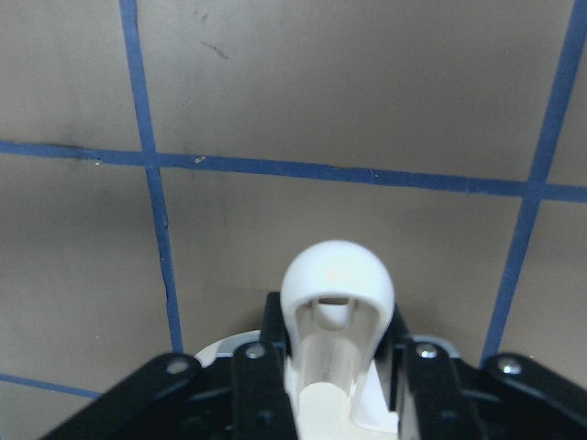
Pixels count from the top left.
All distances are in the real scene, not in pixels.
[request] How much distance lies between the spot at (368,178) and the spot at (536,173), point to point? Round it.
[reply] 4 in.
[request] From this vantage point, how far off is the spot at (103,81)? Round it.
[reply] 11 in.
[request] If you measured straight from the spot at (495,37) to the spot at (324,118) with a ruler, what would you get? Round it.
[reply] 4 in.
